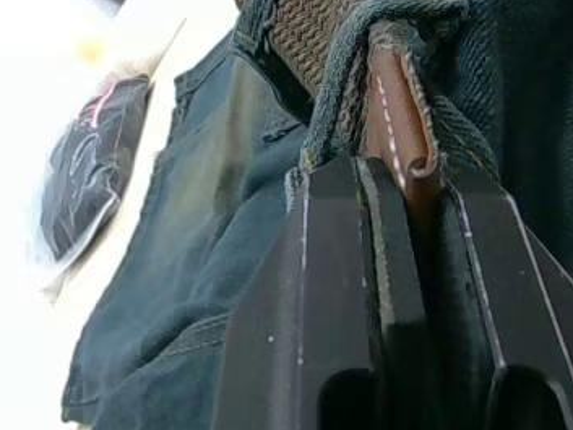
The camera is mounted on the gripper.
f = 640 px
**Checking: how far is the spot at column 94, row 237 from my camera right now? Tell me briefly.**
That's 59.6 centimetres.

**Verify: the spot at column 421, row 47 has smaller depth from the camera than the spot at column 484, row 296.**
no

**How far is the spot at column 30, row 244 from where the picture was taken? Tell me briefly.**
It's about 64.9 centimetres away.

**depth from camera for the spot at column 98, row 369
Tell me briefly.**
Approximately 38.7 centimetres.

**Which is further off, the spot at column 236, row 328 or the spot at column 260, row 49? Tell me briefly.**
That would be the spot at column 260, row 49.

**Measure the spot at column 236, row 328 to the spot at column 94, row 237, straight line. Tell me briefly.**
It's about 55.7 centimetres.

